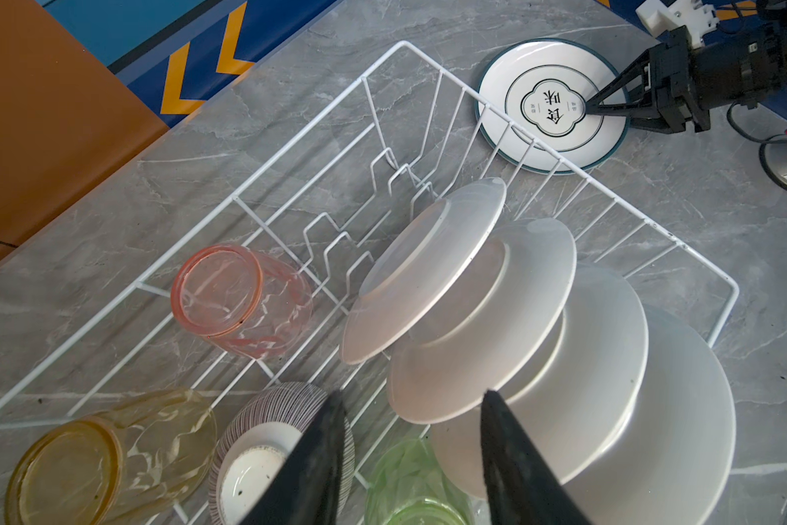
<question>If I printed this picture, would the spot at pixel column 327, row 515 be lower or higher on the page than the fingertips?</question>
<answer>Lower.</answer>
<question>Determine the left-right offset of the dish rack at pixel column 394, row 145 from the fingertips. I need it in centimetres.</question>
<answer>1.9 cm to the left.</answer>
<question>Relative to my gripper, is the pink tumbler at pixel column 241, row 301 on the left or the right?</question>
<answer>Left.</answer>
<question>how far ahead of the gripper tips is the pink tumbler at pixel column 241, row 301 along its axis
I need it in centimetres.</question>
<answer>12.5 cm.</answer>
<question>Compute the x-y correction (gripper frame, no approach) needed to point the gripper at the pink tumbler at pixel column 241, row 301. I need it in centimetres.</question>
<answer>11.7 cm to the left and 6.4 cm down.</answer>
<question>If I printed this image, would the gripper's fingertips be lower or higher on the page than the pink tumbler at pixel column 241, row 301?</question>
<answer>Lower.</answer>
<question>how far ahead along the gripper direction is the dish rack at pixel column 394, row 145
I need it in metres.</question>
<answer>0.342 m.</answer>
